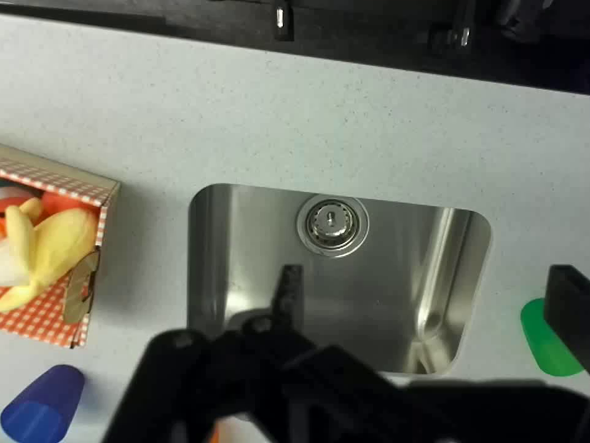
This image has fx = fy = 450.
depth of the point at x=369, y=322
That's 77.7 centimetres.
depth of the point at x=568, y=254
That's 55.9 centimetres.
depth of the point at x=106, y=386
That's 66.8 centimetres.
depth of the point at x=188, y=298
That's 61.1 centimetres.
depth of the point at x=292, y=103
That's 50.2 centimetres.
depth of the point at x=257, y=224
That's 73.1 centimetres.
